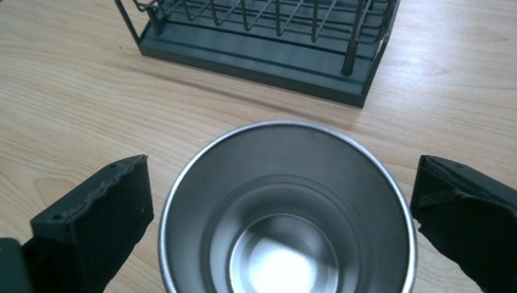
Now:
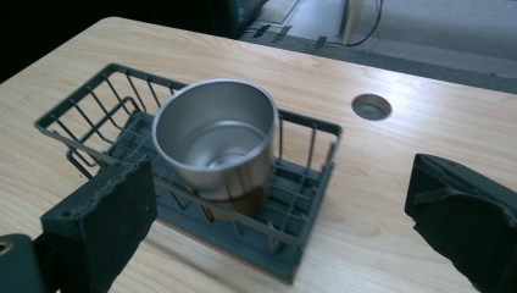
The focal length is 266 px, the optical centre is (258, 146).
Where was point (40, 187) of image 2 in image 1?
[81, 58]
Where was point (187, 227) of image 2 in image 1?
[243, 68]
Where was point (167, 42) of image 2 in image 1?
out of view
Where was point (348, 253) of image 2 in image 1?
[415, 88]
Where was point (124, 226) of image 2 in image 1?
on the gripper
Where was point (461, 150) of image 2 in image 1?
out of view
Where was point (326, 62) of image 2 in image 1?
out of view
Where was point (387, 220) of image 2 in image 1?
[454, 62]
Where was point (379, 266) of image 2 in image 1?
[452, 96]
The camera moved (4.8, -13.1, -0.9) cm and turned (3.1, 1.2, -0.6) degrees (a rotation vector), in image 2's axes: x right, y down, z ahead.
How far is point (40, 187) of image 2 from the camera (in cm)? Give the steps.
Same point in image 1: (81, 58)
Lens distortion: small
With the camera's turn undone = (81, 58) rotated by (-3.1, -1.2, 0.6) degrees = (77, 71)
Parallax in y = 71 − 187 = -116 px
Pixels from centre = 71 − 146 = -75 px
Depth = (focal length × move down − pixels from centre × move ahead) ÷ parallax = (266 × (-13.1) − (-75) × (-0.9)) ÷ (-116) = (-3484.6 − 67.5) ÷ (-116) = -3552.1 ÷ (-116) = 30.6 cm
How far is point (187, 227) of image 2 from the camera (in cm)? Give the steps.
Same point in image 1: (243, 68)
Lens distortion: small
With the camera's turn undone = (243, 68) rotated by (-3.1, -1.2, 0.6) degrees = (238, 83)
Parallax in y = 83 − 227 = -144 px
Pixels from centre = 83 − 146 = -63 px
Depth = (focal length × move down − pixels from centre × move ahead) ÷ parallax = (266 × (-13.1) − (-63) × (-0.9)) ÷ (-144) = (-3484.6 − 56.7) ÷ (-144) = -3541.3 ÷ (-144) = 24.6 cm
